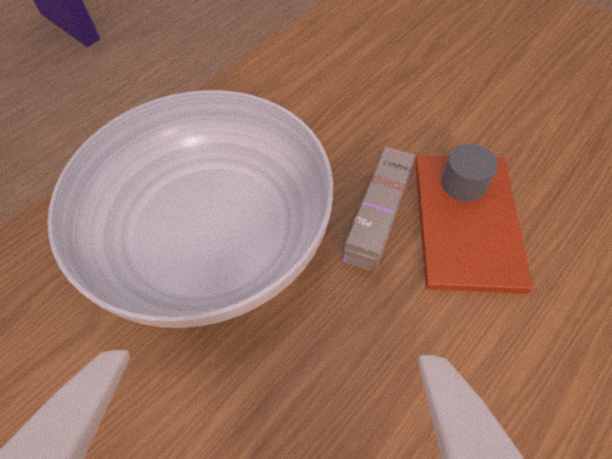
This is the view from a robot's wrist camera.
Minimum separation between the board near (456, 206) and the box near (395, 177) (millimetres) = 5 mm
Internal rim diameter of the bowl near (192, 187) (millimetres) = 182 mm
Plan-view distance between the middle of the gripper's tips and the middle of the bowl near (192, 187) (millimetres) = 164 mm
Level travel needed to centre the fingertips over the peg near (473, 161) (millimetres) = 222 mm
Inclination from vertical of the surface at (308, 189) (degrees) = 44°
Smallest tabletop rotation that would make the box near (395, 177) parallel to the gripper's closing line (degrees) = 69°
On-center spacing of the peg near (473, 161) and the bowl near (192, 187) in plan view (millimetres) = 200 mm
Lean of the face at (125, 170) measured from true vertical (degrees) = 44°
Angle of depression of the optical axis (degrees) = 58°
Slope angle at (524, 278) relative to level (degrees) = 0°
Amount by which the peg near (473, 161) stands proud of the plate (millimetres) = 26 mm
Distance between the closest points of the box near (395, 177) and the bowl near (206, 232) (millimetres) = 17 mm
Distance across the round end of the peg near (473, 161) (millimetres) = 35 mm
